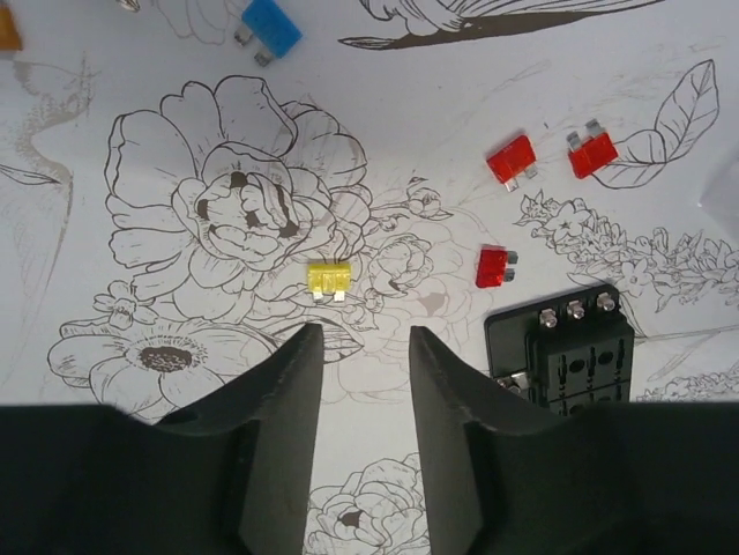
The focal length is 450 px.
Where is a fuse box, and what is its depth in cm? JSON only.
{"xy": [565, 348], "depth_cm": 22.0}
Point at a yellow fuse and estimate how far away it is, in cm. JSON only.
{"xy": [329, 281], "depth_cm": 20.4}
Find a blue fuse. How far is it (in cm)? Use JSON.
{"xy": [268, 28], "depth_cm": 15.9}
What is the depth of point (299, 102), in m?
0.173
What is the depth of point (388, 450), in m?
0.258
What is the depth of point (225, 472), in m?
0.057
